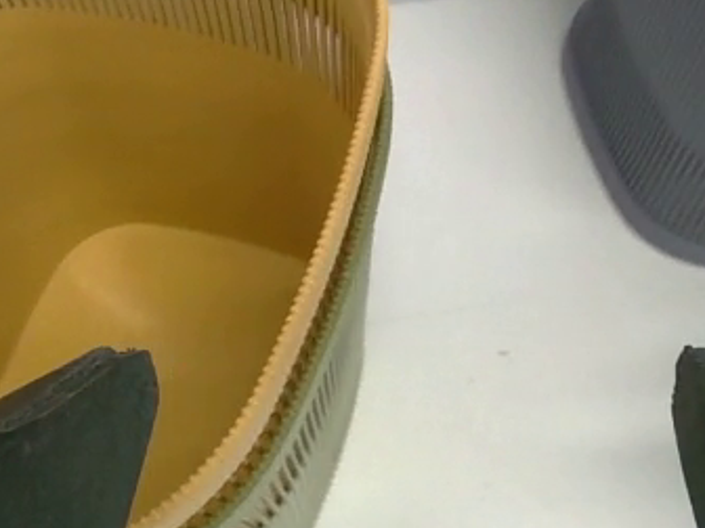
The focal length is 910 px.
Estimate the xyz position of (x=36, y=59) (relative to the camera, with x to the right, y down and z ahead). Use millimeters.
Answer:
(-148, -96, 438)

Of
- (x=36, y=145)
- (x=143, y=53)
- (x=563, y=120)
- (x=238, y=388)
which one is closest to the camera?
(x=143, y=53)

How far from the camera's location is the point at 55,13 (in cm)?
41.0

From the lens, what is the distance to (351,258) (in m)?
0.280

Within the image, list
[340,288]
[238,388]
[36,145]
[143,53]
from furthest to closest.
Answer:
1. [238,388]
2. [36,145]
3. [143,53]
4. [340,288]

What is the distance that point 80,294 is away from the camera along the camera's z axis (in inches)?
22.84

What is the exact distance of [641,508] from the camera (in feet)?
1.768

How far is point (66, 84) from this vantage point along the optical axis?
1.503 feet

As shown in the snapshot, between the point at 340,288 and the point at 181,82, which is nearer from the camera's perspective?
the point at 340,288

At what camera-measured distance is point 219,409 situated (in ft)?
1.824

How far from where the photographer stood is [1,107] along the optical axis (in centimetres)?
45.9

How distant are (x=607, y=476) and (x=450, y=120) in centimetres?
27.2

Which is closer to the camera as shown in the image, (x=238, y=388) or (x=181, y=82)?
(x=181, y=82)

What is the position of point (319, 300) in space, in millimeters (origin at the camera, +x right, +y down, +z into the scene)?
(-9, 10, 261)

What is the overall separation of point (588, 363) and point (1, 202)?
0.361 metres

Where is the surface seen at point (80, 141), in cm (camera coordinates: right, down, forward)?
(-14.6, -6.6, 50.3)

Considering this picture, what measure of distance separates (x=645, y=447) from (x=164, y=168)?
33.4 cm

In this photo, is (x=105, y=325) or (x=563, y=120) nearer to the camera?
(x=105, y=325)

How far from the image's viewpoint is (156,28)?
16.04 inches

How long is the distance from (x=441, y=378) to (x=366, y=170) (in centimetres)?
32.4

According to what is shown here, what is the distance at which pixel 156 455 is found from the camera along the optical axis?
548mm

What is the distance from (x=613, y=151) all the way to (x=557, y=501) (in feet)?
0.767

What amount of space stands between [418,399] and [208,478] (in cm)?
35.1
